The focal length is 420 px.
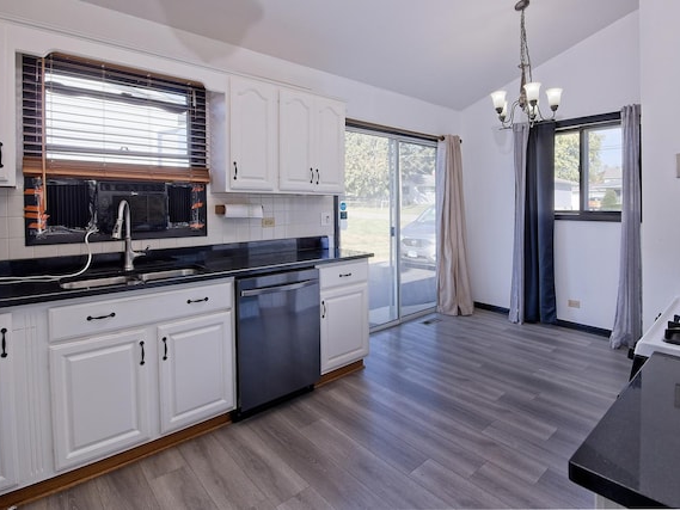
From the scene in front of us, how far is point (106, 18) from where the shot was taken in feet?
8.15

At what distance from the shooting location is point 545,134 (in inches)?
165

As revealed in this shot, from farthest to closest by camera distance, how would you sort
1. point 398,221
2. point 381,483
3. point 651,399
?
point 398,221, point 381,483, point 651,399

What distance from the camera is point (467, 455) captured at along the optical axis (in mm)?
2161

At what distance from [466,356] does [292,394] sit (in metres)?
1.58

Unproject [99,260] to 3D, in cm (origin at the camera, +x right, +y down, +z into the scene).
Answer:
(-142, 4, 251)

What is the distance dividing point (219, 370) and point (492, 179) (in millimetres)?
3736

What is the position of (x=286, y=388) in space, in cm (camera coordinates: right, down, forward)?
(-35, 87, 271)

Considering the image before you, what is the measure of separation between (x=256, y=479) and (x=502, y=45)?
3922 millimetres

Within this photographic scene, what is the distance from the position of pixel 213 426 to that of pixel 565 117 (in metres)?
4.15

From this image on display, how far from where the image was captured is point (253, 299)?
2497 mm

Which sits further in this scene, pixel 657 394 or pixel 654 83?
pixel 654 83

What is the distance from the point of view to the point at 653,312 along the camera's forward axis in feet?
7.36

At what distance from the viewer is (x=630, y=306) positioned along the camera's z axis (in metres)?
3.66

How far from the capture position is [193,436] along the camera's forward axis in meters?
2.38

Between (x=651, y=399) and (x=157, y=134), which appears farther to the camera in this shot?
(x=157, y=134)

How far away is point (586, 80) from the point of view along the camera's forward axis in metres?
3.96

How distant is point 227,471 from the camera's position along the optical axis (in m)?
2.08

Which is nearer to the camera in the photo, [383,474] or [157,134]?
[383,474]

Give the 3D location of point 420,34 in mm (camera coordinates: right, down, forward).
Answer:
(642, -1766, 3328)

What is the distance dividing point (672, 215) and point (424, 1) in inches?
83.1

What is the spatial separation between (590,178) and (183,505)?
4301 mm

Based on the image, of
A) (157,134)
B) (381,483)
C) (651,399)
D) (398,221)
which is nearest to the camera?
(651,399)
